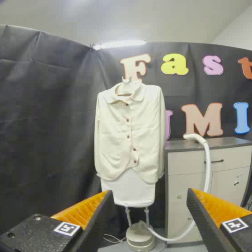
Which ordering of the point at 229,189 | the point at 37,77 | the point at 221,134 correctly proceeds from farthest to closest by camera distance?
the point at 221,134
the point at 37,77
the point at 229,189

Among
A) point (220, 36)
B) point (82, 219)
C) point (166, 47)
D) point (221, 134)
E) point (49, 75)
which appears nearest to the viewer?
point (82, 219)

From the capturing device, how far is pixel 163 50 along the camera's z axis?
1154 mm

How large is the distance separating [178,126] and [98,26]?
2.32m

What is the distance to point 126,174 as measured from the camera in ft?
2.69

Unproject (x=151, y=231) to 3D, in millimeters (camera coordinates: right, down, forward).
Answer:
(145, 900, 817)

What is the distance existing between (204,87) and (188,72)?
7.99 inches

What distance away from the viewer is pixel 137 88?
84.8cm

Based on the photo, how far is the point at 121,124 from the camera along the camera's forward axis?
2.851 feet

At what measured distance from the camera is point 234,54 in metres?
0.98

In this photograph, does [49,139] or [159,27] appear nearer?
[49,139]

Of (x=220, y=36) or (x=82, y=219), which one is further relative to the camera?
(x=220, y=36)

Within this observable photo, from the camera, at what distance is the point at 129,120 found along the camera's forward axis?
858mm

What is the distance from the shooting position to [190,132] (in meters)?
1.11

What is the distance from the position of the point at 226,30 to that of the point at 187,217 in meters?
2.76

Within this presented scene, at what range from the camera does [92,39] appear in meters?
1.98

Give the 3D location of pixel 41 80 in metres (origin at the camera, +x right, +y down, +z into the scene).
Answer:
(-0.574, -0.344, 0.819)

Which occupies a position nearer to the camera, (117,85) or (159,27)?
(117,85)

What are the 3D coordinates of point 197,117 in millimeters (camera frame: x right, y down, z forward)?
(572, -79, 1093)

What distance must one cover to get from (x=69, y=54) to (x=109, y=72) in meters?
0.43

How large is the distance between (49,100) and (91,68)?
552mm

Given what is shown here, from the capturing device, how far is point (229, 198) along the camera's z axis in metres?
0.65

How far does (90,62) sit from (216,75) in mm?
1118
